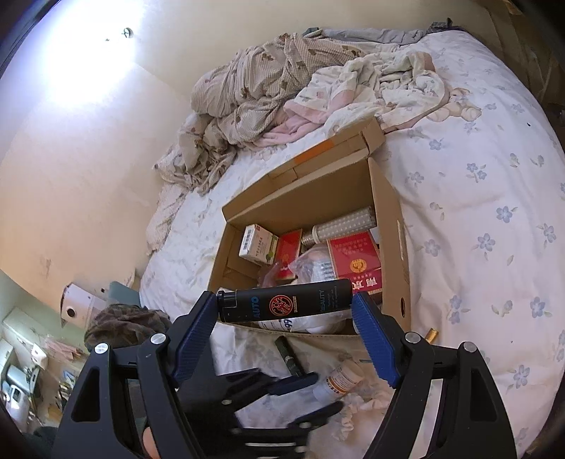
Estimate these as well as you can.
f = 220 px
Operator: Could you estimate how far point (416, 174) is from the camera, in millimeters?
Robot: It's roughly 256 millimeters from the lens.
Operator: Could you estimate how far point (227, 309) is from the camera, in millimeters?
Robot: It's roughly 115 millimeters from the lens.
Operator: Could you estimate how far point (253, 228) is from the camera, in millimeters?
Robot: It's roughly 341 millimeters from the lens.
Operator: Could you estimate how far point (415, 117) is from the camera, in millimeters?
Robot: It's roughly 285 millimeters from the lens.
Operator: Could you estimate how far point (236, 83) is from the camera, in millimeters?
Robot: It's roughly 635 millimeters from the lens.
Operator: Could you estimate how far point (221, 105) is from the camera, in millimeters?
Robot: It's roughly 715 millimeters from the lens.
